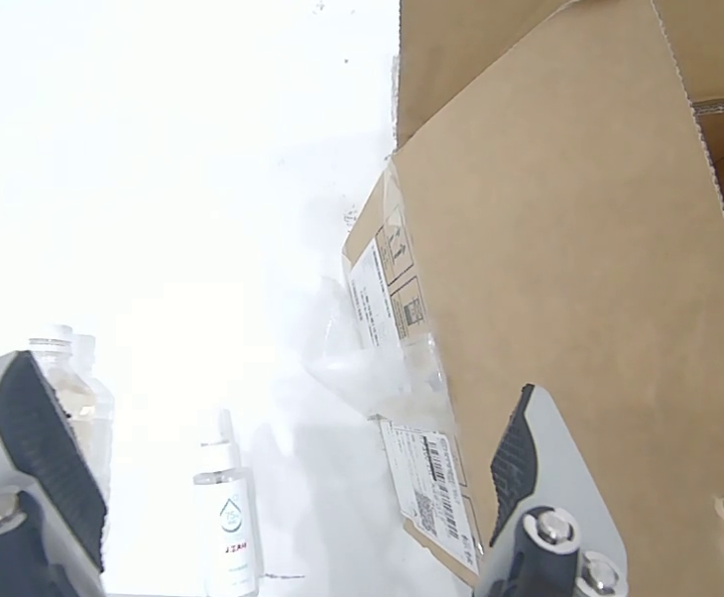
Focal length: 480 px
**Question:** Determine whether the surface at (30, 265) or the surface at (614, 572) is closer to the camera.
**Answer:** the surface at (614, 572)

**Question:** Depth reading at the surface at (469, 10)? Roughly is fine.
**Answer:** 9 inches

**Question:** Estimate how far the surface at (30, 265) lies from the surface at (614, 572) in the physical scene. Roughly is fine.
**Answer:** 16 inches

